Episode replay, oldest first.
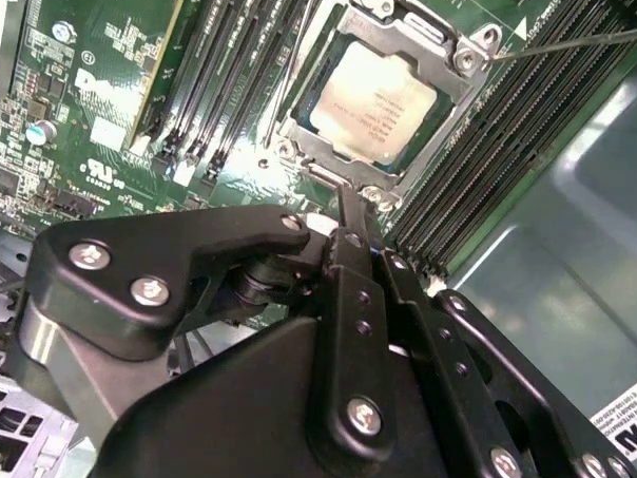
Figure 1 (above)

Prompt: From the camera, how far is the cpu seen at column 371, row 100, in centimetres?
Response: approx. 17.3cm

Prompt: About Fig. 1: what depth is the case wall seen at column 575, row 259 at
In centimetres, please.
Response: approx. 16.8cm

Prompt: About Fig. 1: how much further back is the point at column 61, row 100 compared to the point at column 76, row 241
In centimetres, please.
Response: approx. 10.7cm

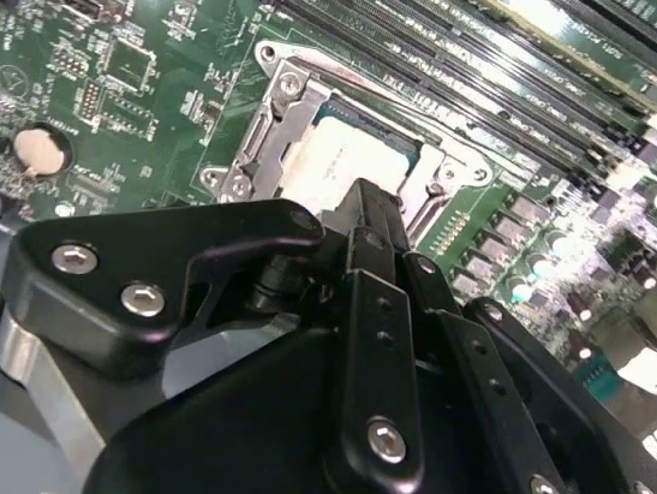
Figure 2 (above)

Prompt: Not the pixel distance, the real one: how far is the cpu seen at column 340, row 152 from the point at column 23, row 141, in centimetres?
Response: approx. 12.9cm

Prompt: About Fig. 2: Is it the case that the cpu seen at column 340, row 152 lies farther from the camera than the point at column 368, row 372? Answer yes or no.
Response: yes

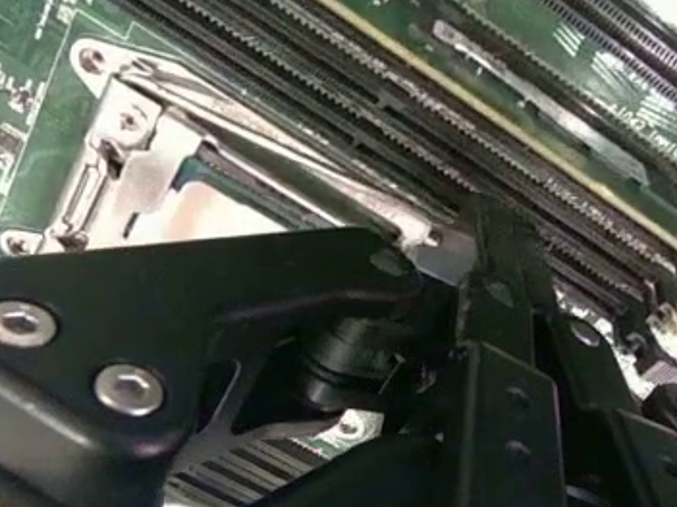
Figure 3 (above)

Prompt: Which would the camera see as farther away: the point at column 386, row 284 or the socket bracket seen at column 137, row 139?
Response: the socket bracket seen at column 137, row 139

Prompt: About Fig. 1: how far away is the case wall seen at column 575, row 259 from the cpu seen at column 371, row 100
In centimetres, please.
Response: approx. 10.5cm

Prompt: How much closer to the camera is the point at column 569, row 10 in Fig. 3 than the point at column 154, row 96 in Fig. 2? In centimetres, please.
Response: 5.4cm

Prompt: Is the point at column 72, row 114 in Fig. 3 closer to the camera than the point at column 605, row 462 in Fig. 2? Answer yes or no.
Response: no

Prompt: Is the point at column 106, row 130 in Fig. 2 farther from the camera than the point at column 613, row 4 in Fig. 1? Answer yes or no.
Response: yes

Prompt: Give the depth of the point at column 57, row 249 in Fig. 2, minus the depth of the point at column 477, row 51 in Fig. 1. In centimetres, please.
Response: -9.7cm

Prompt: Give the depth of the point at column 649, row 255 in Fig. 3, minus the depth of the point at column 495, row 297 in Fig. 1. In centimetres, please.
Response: -3.6cm

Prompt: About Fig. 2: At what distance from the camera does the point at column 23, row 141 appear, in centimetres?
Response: approx. 19.2cm

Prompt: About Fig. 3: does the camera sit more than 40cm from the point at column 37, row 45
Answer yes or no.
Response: no

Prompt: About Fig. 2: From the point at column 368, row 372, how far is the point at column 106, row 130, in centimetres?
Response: approx. 16.8cm

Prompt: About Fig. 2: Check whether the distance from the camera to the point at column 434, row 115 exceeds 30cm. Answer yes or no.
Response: no

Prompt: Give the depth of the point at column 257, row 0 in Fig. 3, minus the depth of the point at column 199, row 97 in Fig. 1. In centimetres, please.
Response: -2.5cm

